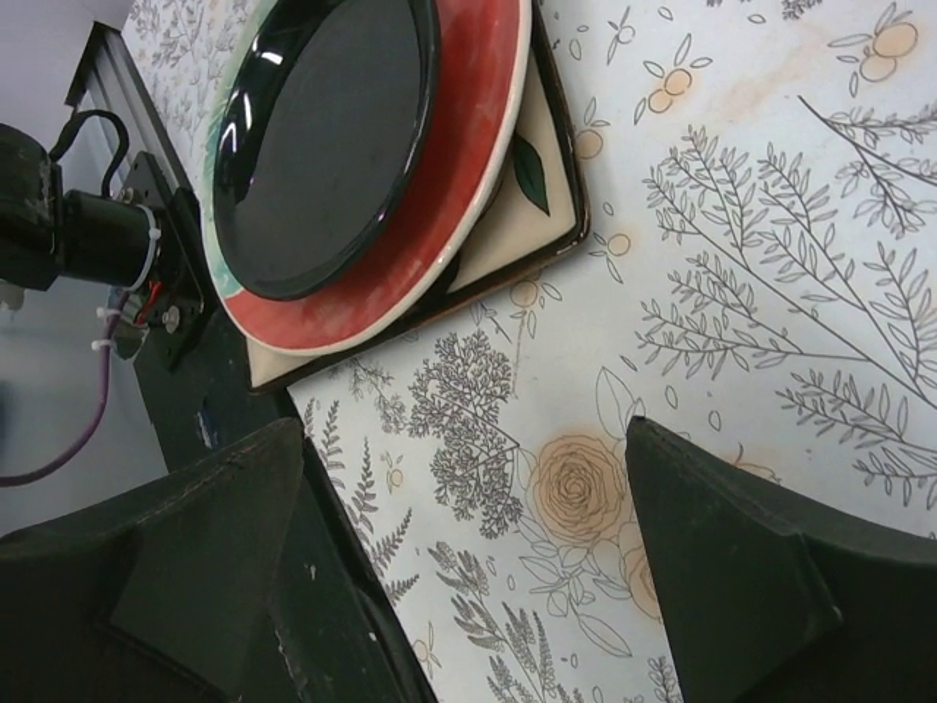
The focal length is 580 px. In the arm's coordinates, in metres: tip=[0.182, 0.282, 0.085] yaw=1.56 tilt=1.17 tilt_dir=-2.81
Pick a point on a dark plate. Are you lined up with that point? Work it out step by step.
Dark plate: pixel (324, 131)
Where the gripper would land if lowered straight down: (590, 439)
Error right in the picture: about -0.095 m
Error up in the picture: about 0.134 m
Picture right, in the arm's axes = (cos(yaw), sin(yaw)) = (cos(1.56), sin(1.56)) = (0.011, 1.000)
Picture up, in the arm's axes = (-sin(yaw), cos(yaw)) = (-1.000, 0.011)
Move = error right * picture right + error up * picture up = -0.095 * (0.011, 1.000) + 0.134 * (-1.000, 0.011) = (-0.135, -0.094) m
Target = tip + move = (0.182, 0.282) + (-0.135, -0.094) = (0.047, 0.188) m
Length of the move = sqrt((-0.135)^2 + (-0.094)^2) = 0.165 m
Lined up (within 0.02 m)? 0.165 >= 0.02, so no
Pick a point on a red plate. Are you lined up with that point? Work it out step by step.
Red plate: pixel (486, 32)
Where the gripper would land if lowered straight down: (590, 439)
Error right in the picture: about -0.019 m
Error up in the picture: about 0.152 m
Picture right, in the arm's axes = (cos(yaw), sin(yaw)) = (cos(1.56), sin(1.56)) = (0.011, 1.000)
Picture up, in the arm's axes = (-sin(yaw), cos(yaw)) = (-1.000, 0.011)
Move = error right * picture right + error up * picture up = -0.019 * (0.011, 1.000) + 0.152 * (-1.000, 0.011) = (-0.152, -0.017) m
Target = tip + move = (0.182, 0.282) + (-0.152, -0.017) = (0.030, 0.265) m
Length of the move = sqrt((-0.152)^2 + (-0.017)^2) = 0.153 m
Lined up (within 0.02 m)? 0.153 >= 0.02, so no
